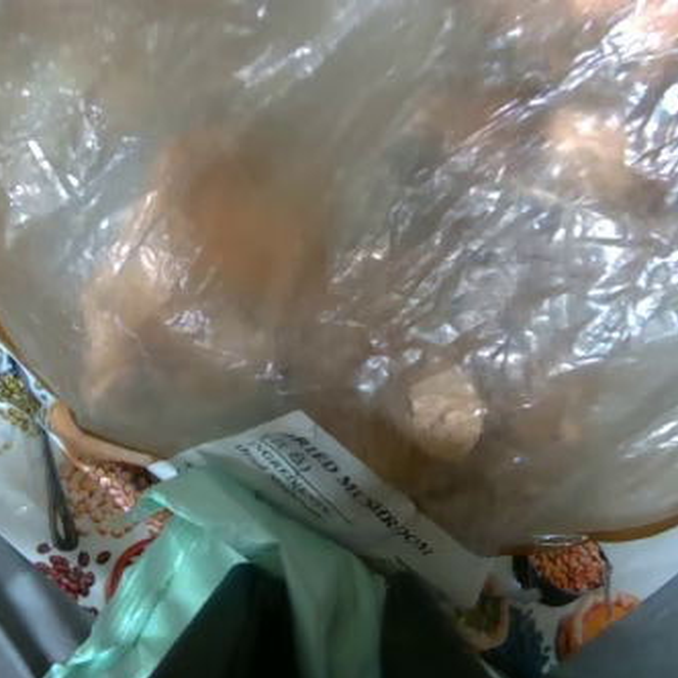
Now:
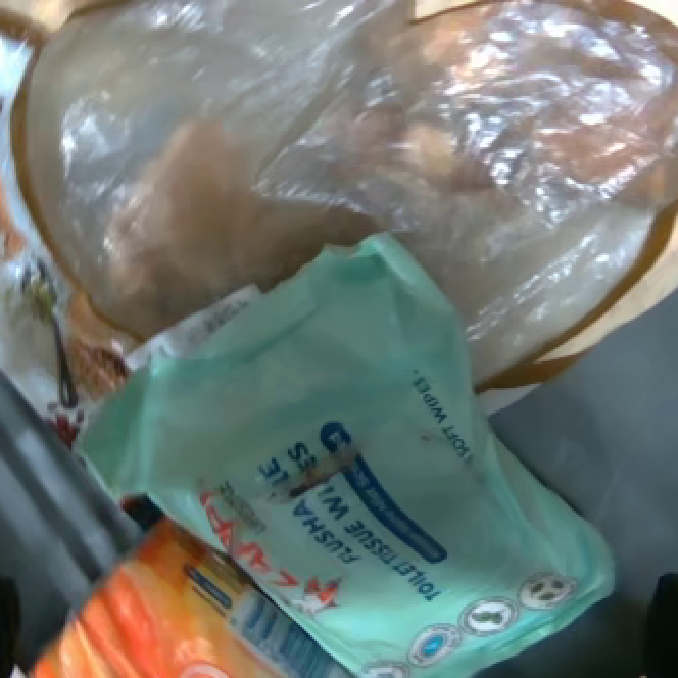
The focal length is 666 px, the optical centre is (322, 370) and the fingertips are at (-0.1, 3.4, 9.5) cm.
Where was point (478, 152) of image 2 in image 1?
out of view
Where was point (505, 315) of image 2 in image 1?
out of view
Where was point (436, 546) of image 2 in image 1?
out of view
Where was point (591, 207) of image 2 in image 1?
out of view
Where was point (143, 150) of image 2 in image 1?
[114, 192]
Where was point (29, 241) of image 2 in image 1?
out of view
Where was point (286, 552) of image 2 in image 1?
out of view
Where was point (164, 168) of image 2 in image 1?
[147, 217]
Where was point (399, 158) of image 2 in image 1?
[543, 171]
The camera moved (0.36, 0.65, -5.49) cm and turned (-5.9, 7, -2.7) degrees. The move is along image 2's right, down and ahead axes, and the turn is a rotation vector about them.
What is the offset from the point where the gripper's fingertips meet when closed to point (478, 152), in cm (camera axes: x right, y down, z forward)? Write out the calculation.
Same point in image 1: out of view, so can't triangulate
Depth by eye: about 13.2 cm
Right of the camera = (x - centre x) * depth / focal length = (478 - 322) * 13.2 / 666 = 3.1 cm
Down from the camera = (y - centre y) * depth / focal length = (152 - 370) * 13.2 / 666 = -4.3 cm
From the fingertips = (right, down, depth) - fingertips = (3.1, -4.3, 13.2) - (-0.1, 3.4, 9.5) = (3.2, -7.7, 3.7) cm
Would closing now pinch that exact spot? no
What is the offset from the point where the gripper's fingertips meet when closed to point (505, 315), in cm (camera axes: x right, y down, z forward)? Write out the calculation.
Same point in image 1: out of view, so can't triangulate
Depth by eye: about 15.1 cm
Right of the camera = (x - centre x) * depth / focal length = (505 - 322) * 15.1 / 666 = 4.1 cm
Down from the camera = (y - centre y) * depth / focal length = (315 - 370) * 15.1 / 666 = -1.2 cm
From the fingertips = (right, down, depth) - fingertips = (4.1, -1.2, 15.1) - (-0.1, 3.4, 9.5) = (4.2, -4.6, 5.6) cm
Would closing now pinch that exact spot? no
